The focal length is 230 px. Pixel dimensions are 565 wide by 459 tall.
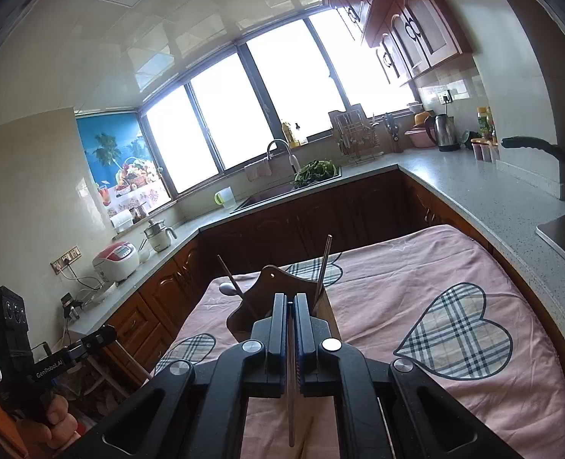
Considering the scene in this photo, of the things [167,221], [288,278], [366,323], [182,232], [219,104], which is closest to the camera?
[288,278]

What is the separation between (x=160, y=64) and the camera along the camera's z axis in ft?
4.867

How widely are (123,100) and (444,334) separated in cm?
280.3

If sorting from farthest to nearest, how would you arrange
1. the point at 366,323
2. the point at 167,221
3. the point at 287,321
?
1. the point at 167,221
2. the point at 366,323
3. the point at 287,321

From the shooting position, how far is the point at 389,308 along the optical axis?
1.275 ft

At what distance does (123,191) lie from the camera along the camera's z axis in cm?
178.0

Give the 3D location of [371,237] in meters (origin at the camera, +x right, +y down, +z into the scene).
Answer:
(0.556, 0.047, 1.395)

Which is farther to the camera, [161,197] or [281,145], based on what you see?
[161,197]

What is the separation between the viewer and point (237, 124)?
2.033 metres

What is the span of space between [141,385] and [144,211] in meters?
1.497

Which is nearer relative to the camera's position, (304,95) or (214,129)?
(304,95)

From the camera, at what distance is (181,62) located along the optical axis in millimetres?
1659

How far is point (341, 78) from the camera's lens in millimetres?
1667

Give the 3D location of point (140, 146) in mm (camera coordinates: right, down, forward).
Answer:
(-1526, -910, 2076)

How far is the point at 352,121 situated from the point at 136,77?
189.5 centimetres

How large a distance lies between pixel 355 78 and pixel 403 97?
44.4 centimetres

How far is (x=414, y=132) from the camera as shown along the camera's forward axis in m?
1.326

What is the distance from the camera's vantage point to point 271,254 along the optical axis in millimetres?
1602

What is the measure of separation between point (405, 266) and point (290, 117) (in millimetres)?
1794

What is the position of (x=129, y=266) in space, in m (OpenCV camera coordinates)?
(-0.927, 0.216, 1.193)

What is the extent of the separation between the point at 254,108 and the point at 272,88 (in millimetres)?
244

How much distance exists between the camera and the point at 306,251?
5.055ft

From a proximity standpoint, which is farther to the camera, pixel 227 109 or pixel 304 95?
pixel 227 109
